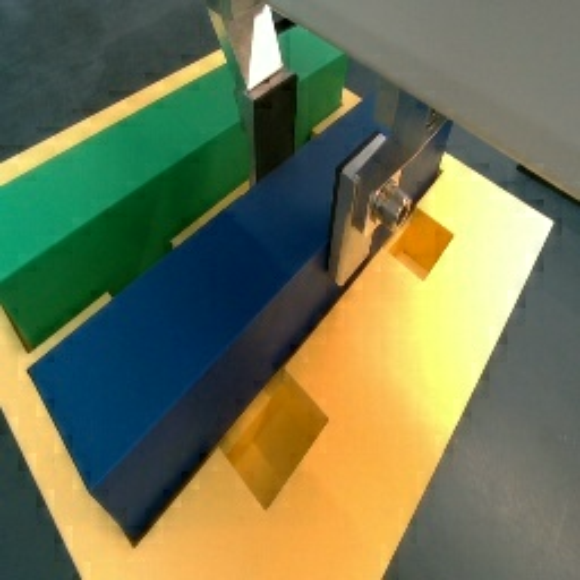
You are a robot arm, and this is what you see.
(1) Of the spot at pixel (x=66, y=173) and the spot at pixel (x=433, y=248), which one is farther from the camera? Reply in plain English.
Solution: the spot at pixel (x=433, y=248)
(2) If I'm looking through this camera, how far away is the spot at pixel (x=399, y=311)? Reply in plain English.
Solution: I'd estimate 6.0 in.
(3) Between the spot at pixel (x=424, y=558) and the spot at pixel (x=57, y=261), which is nearer the lens? Reply in plain English.
Solution: The spot at pixel (x=57, y=261) is in front.
(4) Depth estimate for the spot at pixel (x=322, y=368), please. Reply in plain English.
Solution: 5.4 in, roughly.
(5) Estimate the distance between the camera and the spot at pixel (x=501, y=544). Reply in plain English.
Solution: Roughly 6.3 in from the viewpoint.
